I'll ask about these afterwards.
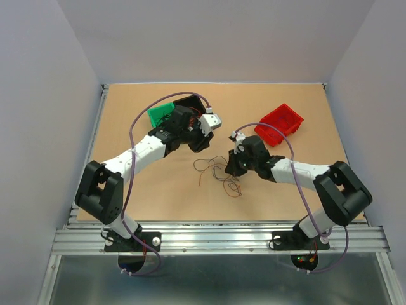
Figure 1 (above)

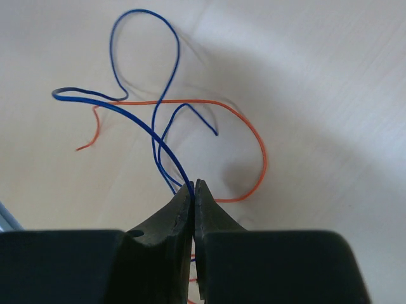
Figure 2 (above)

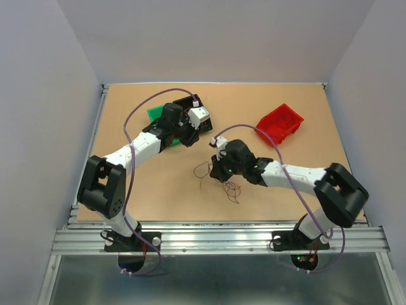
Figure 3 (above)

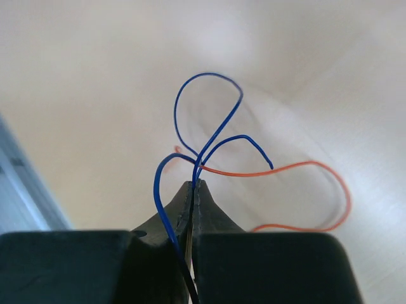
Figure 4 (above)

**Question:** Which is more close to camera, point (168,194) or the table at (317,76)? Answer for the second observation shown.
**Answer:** the table at (317,76)

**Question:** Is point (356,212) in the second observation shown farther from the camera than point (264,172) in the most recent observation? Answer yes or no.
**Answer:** no

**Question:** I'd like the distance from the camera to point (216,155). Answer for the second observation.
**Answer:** 182 millimeters

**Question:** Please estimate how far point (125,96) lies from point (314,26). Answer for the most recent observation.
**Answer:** 167 millimeters

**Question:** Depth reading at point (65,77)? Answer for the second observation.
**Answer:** 235 millimeters

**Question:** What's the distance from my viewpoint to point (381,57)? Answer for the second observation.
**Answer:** 138 millimeters

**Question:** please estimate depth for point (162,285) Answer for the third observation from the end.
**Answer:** 56 millimeters

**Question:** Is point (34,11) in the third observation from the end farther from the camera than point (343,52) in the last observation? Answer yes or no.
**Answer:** yes

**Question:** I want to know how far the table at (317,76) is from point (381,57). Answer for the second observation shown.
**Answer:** 33 millimeters

